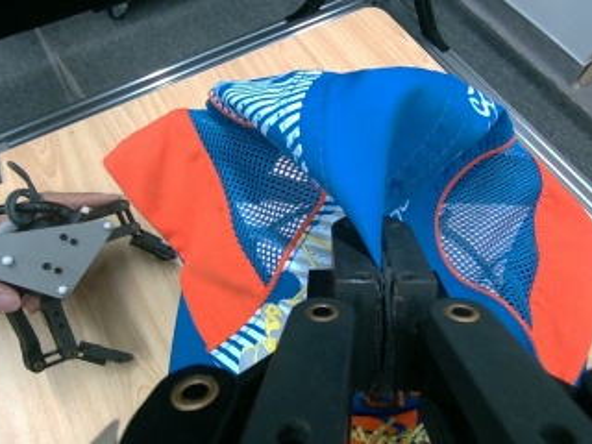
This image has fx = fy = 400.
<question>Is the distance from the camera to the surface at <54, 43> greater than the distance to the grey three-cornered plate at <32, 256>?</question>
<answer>yes</answer>
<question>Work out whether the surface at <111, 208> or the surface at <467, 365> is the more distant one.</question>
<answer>the surface at <111, 208></answer>
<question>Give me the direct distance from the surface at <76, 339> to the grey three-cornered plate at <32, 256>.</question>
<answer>13.9 centimetres</answer>
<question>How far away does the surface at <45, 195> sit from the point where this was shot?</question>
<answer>33.7 centimetres</answer>
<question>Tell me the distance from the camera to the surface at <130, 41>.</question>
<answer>143.3 centimetres</answer>
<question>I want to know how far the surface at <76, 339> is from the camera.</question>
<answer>37.6 centimetres</answer>
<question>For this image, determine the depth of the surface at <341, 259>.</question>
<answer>9.0 centimetres</answer>
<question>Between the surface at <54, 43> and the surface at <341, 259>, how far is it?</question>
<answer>169.0 centimetres</answer>
